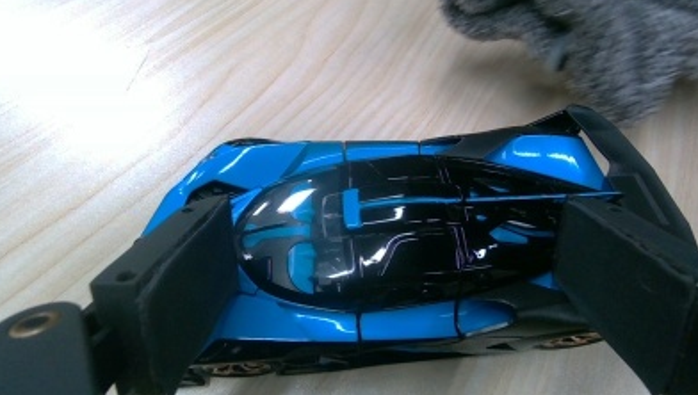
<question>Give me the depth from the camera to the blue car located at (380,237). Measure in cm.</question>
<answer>roughly 9.7 centimeters</answer>
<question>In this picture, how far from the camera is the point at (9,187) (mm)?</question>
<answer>roughly 141 millimeters</answer>
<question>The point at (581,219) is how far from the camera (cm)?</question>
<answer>roughly 7.9 centimeters</answer>
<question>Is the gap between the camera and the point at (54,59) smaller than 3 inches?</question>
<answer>no</answer>
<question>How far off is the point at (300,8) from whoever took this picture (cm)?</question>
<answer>roughly 21.0 centimeters</answer>
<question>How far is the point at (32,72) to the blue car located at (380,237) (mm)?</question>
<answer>roughly 181 millimeters</answer>
